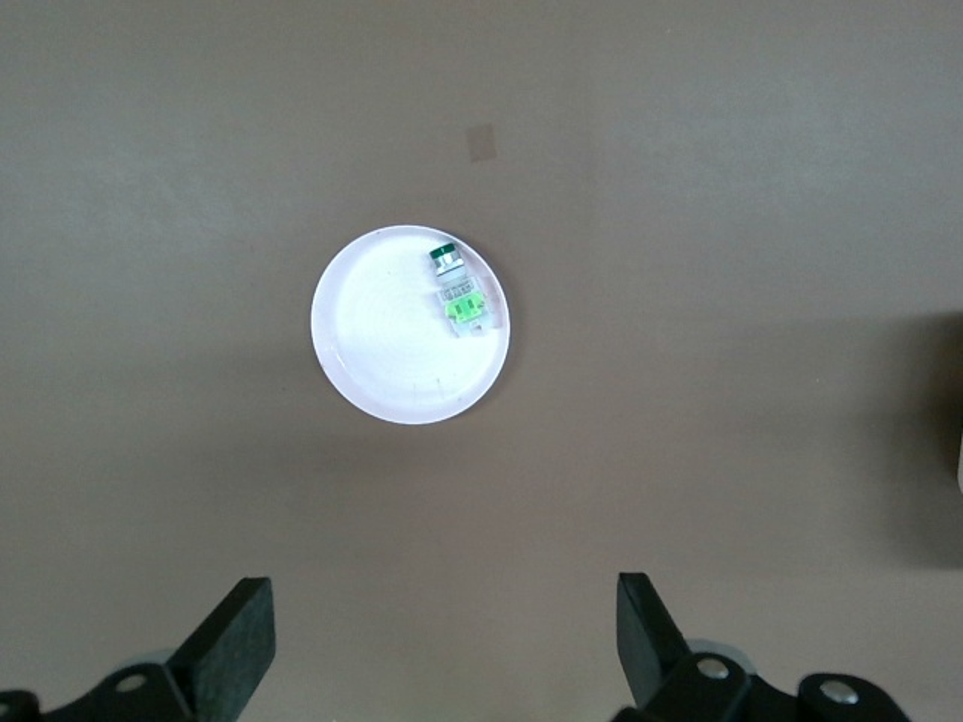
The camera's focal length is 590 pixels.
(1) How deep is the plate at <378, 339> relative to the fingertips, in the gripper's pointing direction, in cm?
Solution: 39.7 centimetres
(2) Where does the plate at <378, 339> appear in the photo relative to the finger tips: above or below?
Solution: Above
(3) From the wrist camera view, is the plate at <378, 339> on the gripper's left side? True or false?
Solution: True
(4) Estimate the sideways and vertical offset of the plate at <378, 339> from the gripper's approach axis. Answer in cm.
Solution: 9.3 centimetres to the left and 5.4 centimetres up
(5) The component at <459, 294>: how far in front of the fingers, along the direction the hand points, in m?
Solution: 0.365 metres
